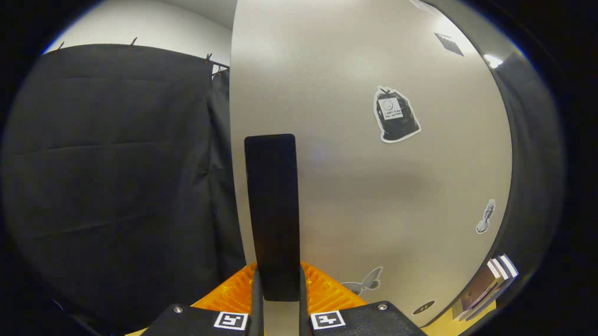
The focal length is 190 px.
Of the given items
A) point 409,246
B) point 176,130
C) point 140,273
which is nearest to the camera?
point 409,246

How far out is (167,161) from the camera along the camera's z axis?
2.813 feet

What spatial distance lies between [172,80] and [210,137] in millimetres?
514

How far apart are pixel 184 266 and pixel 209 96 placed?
123.4 cm

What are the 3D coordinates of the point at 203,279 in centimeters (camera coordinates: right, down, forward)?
(-56.8, 76.7, 87.2)

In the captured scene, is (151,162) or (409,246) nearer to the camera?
(409,246)

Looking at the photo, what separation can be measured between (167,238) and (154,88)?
97.8 centimetres

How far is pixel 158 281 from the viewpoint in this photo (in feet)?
2.137

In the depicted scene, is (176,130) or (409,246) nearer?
(409,246)

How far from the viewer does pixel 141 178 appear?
727mm

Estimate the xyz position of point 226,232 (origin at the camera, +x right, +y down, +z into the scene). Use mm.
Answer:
(-409, 416, 981)

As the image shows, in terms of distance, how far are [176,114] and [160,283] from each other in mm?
1111

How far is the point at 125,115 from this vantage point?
0.650 metres

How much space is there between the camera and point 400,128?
0.527 ft

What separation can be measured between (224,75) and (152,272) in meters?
1.492

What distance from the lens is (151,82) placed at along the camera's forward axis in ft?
2.512

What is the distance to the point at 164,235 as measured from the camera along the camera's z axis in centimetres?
77.2

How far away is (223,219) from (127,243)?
0.579 m

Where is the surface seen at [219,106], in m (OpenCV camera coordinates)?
(-0.488, -0.451, 1.080)

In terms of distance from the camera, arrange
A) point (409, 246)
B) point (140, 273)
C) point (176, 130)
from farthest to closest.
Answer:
point (176, 130), point (140, 273), point (409, 246)

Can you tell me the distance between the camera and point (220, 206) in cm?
98.8

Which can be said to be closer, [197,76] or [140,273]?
[140,273]

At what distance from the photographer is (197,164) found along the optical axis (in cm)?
98.8
